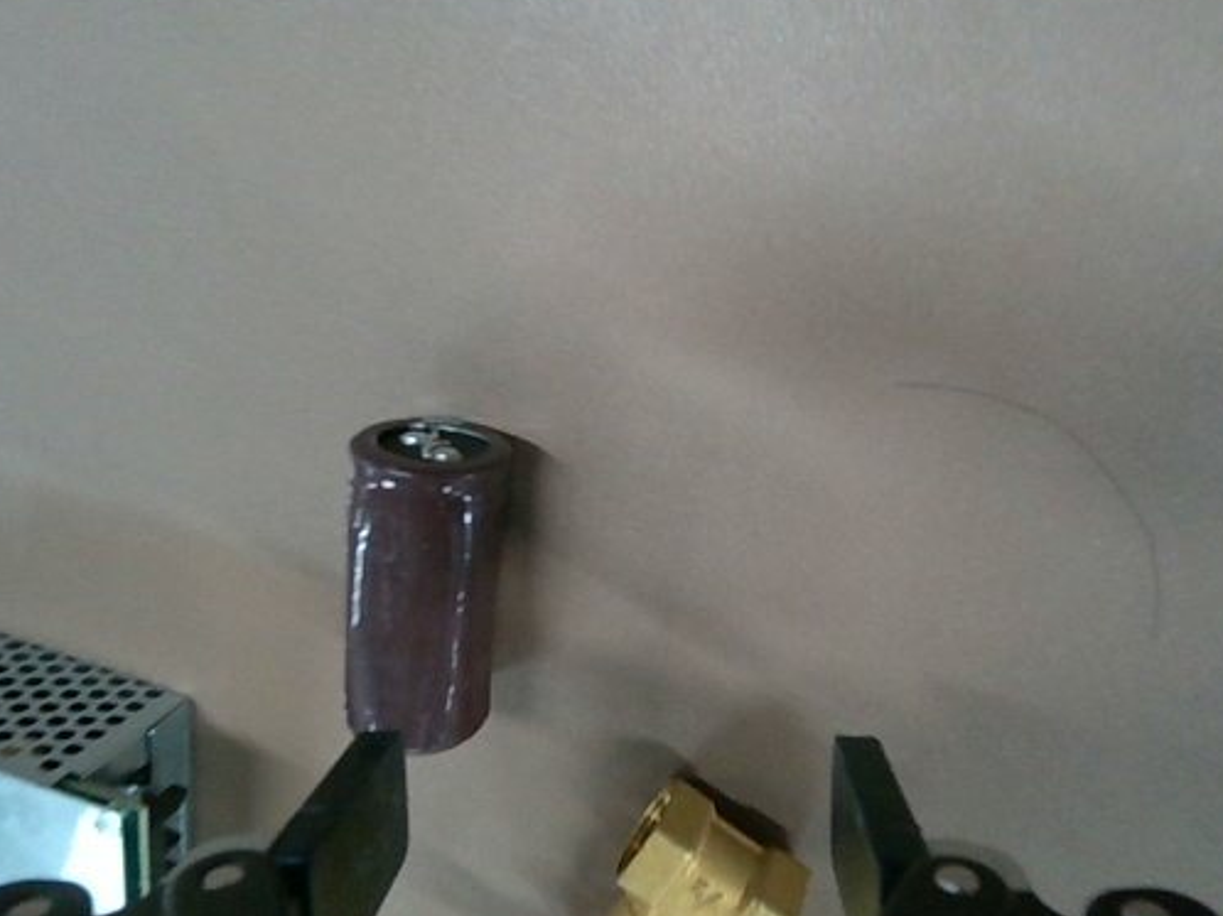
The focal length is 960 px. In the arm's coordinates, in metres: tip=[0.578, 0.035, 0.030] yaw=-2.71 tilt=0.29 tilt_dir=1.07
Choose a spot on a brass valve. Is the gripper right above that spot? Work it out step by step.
Brass valve: pixel (706, 897)
Spot straight below the gripper: (668, 696)
Offset right in the image ≈ 0.011 m
Offset up in the image ≈ -0.031 m
Image right, in the arm's axes = (cos(yaw), sin(yaw)) = (cos(-2.71), sin(-2.71)) = (-0.908, -0.418)
Image up, in the arm's axes = (-sin(yaw), cos(yaw)) = (0.418, -0.908)
Move = offset right * image right + offset up * image up = 0.011 * (-0.908, -0.418) + (-0.031) * (0.418, -0.908) = (-0.023, 0.024) m
New position = tip + move = (0.578, 0.035) + (-0.023, 0.024) = (0.555, 0.059) m
Length of the move = sqrt((-0.023)^2 + 0.024^2) = 0.033 m
Lined up (within 0.02 m)? 0.033 >= 0.02, so no
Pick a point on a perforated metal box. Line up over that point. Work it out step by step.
Perforated metal box: pixel (6, 767)
Spot straight below the gripper: (668, 696)
Offset right in the image ≈ -0.138 m
Offset up in the image ≈ -0.013 m
Image right, in the arm's axes = (cos(yaw), sin(yaw)) = (cos(-2.71), sin(-2.71)) = (-0.908, -0.418)
Image up, in the arm's axes = (-sin(yaw), cos(yaw)) = (0.418, -0.908)
Move = offset right * image right + offset up * image up = -0.138 * (-0.908, -0.418) + (-0.013) * (0.418, -0.908) = (0.120, 0.069) m
New position = tip + move = (0.578, 0.035) + (0.120, 0.069) = (0.698, 0.104) m
Length of the move = sqrt(0.120^2 + 0.069^2) = 0.138 m
Lined up before the move (within 0.02 m)? 0.138 >= 0.02, so no
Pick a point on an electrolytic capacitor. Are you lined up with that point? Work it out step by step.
Electrolytic capacitor: pixel (426, 585)
Spot straight below the gripper: (668, 696)
Offset right in the image ≈ -0.042 m
Offset up in the image ≈ 0.031 m
Image right, in the arm's axes = (cos(yaw), sin(yaw)) = (cos(-2.71), sin(-2.71)) = (-0.908, -0.418)
Image up, in the arm's axes = (-sin(yaw), cos(yaw)) = (0.418, -0.908)
Move = offset right * image right + offset up * image up = -0.042 * (-0.908, -0.418) + 0.031 * (0.418, -0.908) = (0.051, -0.011) m
New position = tip + move = (0.578, 0.035) + (0.051, -0.011) = (0.629, 0.024) m
Length of the move = sqrt(0.051^2 + (-0.011)^2) = 0.052 m
Lined up (within 0.02 m)? 0.052 >= 0.02, so no
